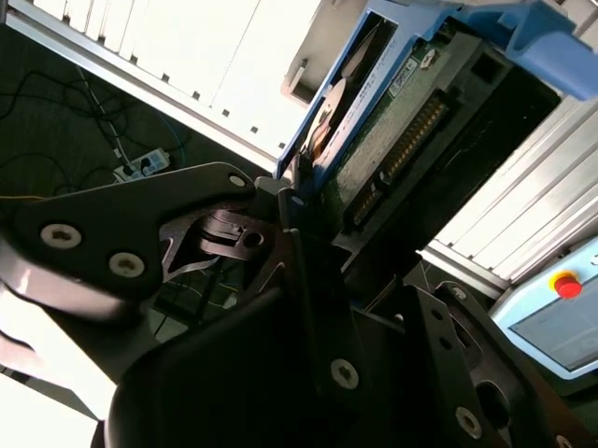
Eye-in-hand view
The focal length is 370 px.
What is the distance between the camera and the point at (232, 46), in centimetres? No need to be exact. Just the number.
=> 41
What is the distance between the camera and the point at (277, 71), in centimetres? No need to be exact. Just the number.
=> 42
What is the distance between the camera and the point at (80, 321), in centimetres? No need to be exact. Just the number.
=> 7
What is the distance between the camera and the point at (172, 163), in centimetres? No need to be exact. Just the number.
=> 139
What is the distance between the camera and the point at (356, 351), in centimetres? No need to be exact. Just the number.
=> 7
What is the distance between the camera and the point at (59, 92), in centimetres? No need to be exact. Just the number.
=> 128
